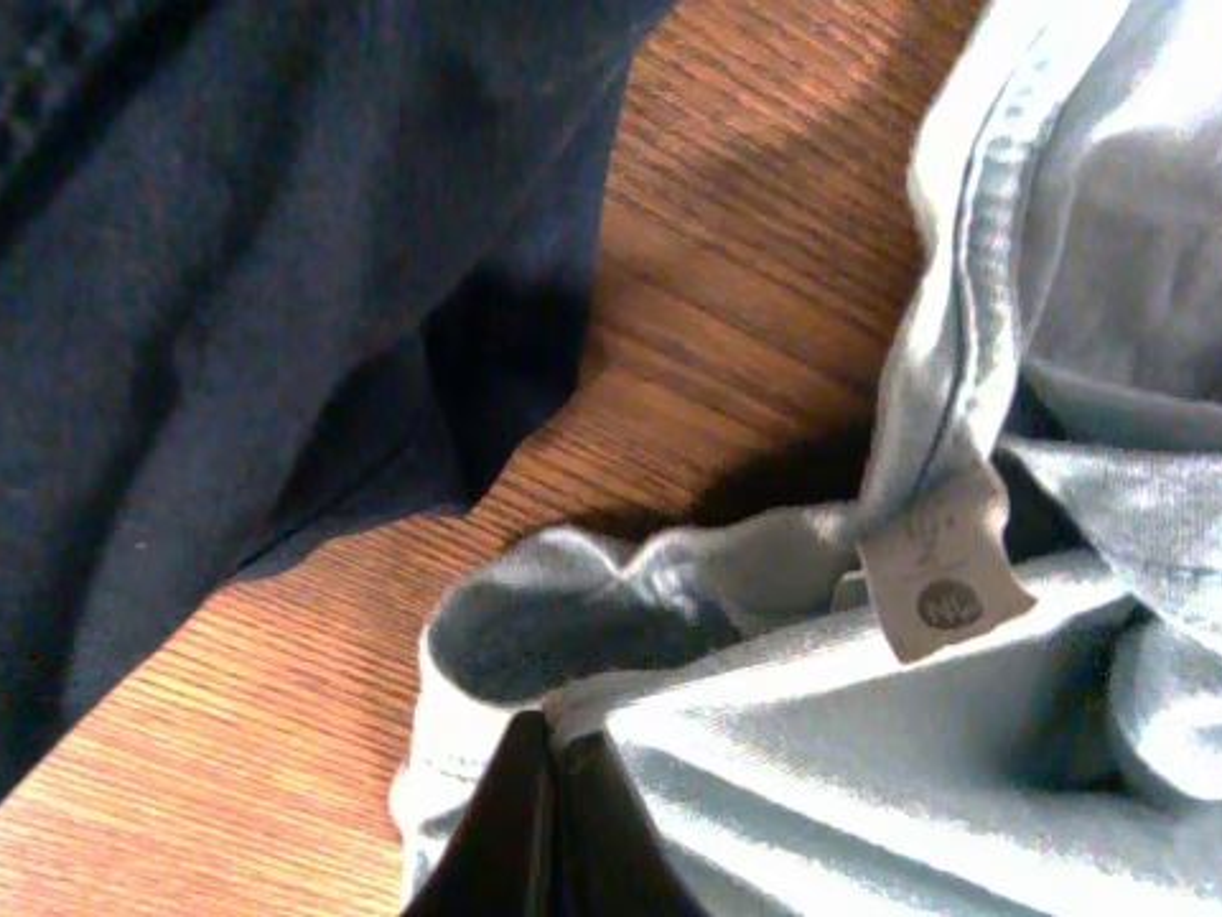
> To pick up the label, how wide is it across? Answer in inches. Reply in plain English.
Measured across, the label comes to 0.8 in.
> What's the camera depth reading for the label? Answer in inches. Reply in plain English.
The camera sees the label at a depth of 4.5 in.
